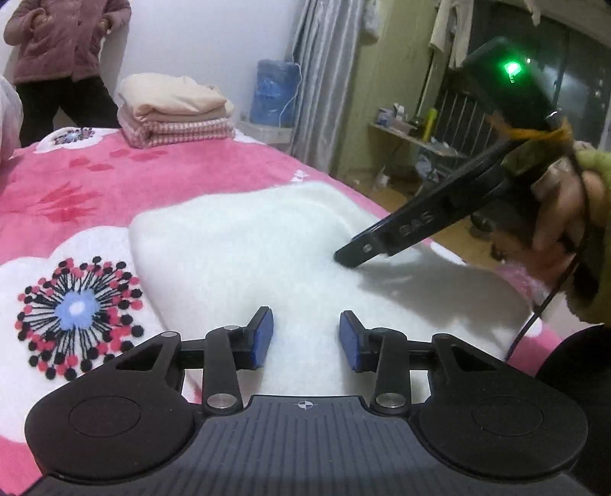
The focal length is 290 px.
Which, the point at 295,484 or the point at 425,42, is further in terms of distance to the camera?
the point at 425,42

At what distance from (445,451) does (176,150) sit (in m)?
0.56

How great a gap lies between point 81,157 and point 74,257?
33.5cm

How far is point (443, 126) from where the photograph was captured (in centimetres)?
246.6

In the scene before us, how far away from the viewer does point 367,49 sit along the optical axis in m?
1.38

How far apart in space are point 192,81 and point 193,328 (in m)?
0.67

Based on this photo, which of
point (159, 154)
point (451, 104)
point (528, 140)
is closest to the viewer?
point (528, 140)

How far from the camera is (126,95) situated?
17.47 inches

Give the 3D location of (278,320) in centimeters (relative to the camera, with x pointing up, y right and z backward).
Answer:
(-3.7, -1.5, -14.6)

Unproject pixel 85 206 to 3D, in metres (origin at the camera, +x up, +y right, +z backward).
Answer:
(0.054, -0.277, -0.275)

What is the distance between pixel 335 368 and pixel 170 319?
0.335 ft

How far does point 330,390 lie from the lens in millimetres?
119

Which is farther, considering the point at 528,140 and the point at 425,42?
the point at 425,42

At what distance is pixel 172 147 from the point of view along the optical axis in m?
0.48

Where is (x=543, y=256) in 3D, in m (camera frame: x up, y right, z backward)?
(-0.005, 0.151, -0.134)

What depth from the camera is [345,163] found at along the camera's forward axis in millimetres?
1846

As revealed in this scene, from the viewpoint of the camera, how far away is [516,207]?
13.8 cm

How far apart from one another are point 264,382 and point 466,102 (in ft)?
9.99

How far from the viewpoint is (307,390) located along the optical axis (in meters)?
0.12

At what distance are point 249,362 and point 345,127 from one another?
1.75 meters

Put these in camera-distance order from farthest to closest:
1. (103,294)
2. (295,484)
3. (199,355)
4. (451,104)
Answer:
(451,104)
(103,294)
(199,355)
(295,484)

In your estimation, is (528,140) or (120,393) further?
(528,140)

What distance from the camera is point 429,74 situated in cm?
182.2
